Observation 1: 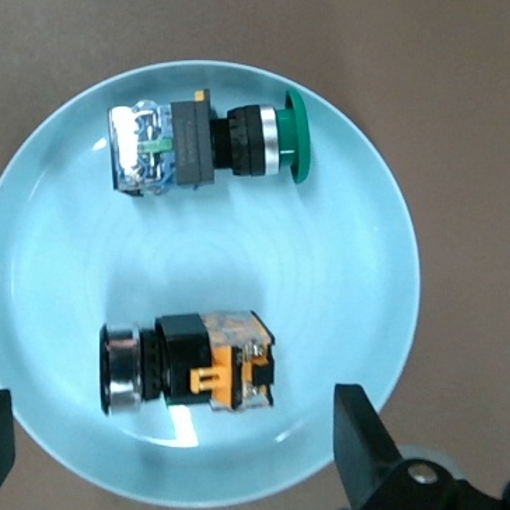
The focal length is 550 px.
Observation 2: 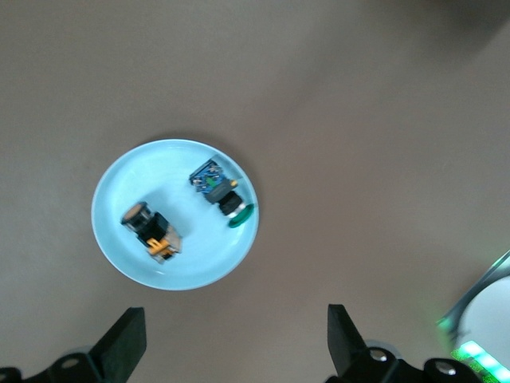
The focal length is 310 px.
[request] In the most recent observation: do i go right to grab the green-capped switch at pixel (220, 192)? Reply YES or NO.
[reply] NO.
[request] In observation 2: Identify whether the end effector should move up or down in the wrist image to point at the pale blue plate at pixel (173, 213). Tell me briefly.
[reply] Needs to go up.
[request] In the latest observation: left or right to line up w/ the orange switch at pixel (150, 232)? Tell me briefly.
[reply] Should be left.
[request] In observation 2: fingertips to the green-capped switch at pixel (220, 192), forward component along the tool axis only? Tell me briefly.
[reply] 18.2 centimetres more.
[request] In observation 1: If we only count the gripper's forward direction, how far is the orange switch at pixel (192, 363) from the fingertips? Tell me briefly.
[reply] Around 4.1 centimetres forward.
